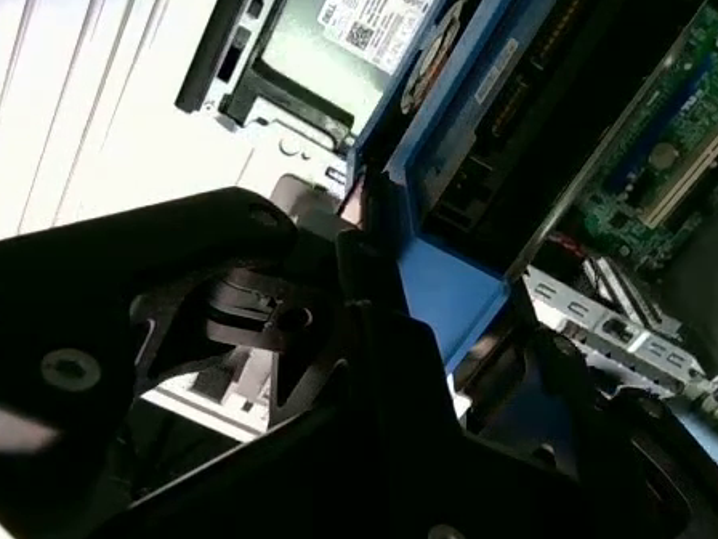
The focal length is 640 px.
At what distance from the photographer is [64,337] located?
72 mm

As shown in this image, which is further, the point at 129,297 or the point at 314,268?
the point at 314,268

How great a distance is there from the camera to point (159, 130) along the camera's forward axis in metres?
0.488

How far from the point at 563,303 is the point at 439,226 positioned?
225mm

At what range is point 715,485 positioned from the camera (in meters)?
0.103

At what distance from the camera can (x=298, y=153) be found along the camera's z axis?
0.308 m

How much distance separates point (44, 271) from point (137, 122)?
0.442 m

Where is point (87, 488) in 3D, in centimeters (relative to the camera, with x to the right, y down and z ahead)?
(-2.9, 2.3, 6.8)

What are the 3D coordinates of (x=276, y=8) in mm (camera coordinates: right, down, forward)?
(-37, -118, 290)

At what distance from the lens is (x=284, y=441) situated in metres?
0.076

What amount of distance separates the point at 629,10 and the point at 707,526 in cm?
9.2

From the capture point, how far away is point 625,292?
43.0cm

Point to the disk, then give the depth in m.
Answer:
[494,90], 0.130 m

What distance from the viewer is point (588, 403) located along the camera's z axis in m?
0.105

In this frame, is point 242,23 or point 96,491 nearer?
point 96,491

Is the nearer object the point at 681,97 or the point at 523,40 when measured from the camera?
the point at 523,40

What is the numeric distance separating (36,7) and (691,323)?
0.502 metres

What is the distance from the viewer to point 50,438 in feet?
0.209
